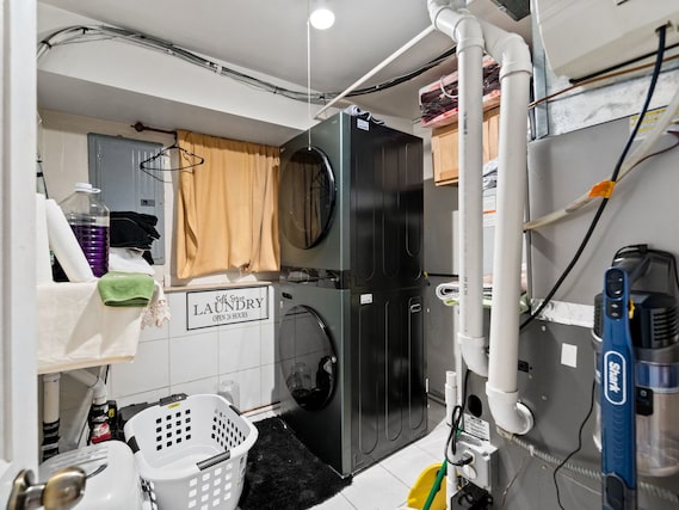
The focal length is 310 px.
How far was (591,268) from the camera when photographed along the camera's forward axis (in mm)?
831

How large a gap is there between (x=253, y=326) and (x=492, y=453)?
6.33 feet

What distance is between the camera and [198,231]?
7.40 ft

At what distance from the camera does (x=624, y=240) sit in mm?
775

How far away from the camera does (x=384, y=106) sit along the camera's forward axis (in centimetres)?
273

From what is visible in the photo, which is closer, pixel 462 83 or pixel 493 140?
pixel 462 83

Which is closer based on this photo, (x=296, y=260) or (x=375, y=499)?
(x=375, y=499)

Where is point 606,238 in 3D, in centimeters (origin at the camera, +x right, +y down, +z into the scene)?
(69, -4, 80)

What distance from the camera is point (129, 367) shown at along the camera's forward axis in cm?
202

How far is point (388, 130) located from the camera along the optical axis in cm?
196

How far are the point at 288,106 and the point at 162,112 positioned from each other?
0.84m

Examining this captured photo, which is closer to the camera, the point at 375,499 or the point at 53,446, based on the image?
the point at 53,446

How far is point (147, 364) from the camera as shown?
208 centimetres

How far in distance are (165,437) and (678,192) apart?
2.46 m

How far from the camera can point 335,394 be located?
5.86 ft

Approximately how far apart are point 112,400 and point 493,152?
2895mm

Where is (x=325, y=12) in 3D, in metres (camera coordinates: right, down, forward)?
(-0.07, -1.19, 1.50)

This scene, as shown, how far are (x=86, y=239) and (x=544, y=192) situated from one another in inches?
70.9

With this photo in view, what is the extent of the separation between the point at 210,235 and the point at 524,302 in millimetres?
2071

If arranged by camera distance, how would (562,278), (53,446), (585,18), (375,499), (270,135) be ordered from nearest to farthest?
(585,18) → (562,278) → (53,446) → (375,499) → (270,135)

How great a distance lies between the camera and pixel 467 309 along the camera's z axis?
3.11 feet

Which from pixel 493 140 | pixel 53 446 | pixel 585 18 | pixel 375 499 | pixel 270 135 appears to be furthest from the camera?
pixel 270 135

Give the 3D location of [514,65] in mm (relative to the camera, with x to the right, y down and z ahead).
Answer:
(473, -514, 837)
